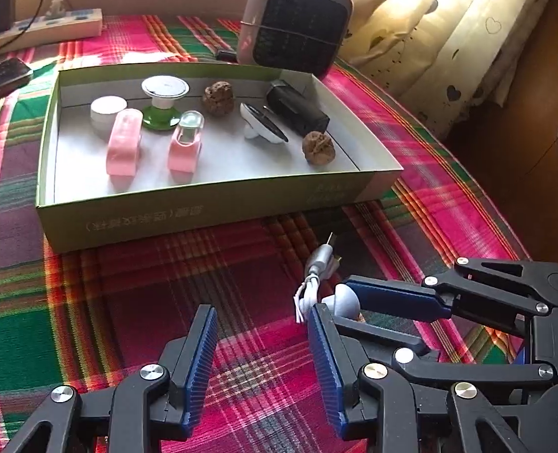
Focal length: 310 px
Next, the distance between the box at column 211, row 214 and the power strip at column 55, row 27.
[A] 357 mm [B] 236 mm
Answer: A
Quick one: depth of the small heater at column 294, row 22?
[A] 457 mm [B] 274 mm
Answer: B
The box at column 211, row 214 closer than 100 mm to the lens?
[A] No [B] Yes
Answer: A
In terms of depth, which comes first from the camera: the power strip at column 55, row 27 or the spot at pixel column 352, row 364?
[A] the spot at pixel column 352, row 364 [B] the power strip at column 55, row 27
Answer: A
Compare the spot at pixel column 431, row 289 with the spot at pixel column 275, row 120: which one is closer to the camera?
[A] the spot at pixel column 275, row 120 [B] the spot at pixel column 431, row 289
Answer: B
